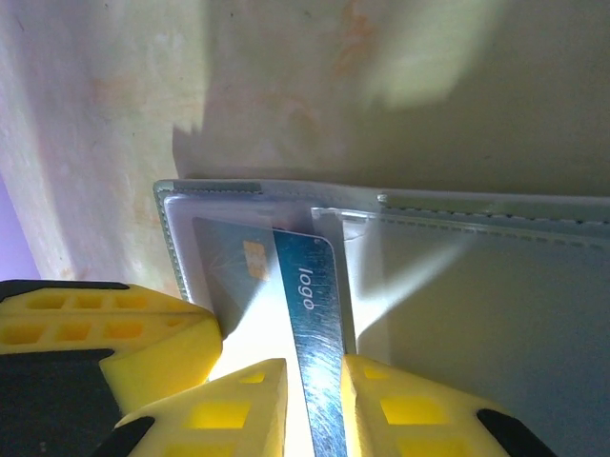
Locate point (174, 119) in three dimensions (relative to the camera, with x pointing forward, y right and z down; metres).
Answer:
(0.130, -0.047, -0.039)

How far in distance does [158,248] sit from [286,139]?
0.110 meters

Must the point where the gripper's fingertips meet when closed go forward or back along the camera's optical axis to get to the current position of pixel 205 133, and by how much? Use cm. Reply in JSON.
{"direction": "forward", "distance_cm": 2.6}

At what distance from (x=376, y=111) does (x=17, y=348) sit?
102 millimetres

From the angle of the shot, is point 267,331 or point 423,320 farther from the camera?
point 267,331

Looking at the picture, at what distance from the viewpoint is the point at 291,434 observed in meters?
0.122

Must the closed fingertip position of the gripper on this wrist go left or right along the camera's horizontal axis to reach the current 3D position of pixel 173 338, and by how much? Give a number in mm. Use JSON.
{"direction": "left", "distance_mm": 41}

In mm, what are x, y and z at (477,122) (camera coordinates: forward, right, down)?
(62, 29, -18)

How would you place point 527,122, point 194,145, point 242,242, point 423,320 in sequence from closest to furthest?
point 527,122 < point 423,320 < point 242,242 < point 194,145

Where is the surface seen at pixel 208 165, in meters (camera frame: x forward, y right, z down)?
(0.124, -0.033, -0.021)

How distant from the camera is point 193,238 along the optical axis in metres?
0.118

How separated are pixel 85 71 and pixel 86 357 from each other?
142mm

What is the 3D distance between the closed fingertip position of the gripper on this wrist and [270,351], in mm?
23

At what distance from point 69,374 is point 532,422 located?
0.334 ft

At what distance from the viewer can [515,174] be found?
0.061 m

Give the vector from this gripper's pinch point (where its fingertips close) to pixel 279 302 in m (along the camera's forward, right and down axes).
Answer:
(0.006, -0.009, -0.017)

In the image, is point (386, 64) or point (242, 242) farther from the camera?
point (242, 242)

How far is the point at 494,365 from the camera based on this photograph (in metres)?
0.072

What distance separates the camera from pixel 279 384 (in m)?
0.077

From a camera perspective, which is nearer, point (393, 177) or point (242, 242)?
point (393, 177)

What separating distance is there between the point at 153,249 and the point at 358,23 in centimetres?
14.8

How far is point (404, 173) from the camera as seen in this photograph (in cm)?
7.5

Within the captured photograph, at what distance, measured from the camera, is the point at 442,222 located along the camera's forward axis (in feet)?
0.222

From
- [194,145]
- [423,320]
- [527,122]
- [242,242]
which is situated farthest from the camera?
[194,145]

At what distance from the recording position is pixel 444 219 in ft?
0.221

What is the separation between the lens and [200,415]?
0.229 ft
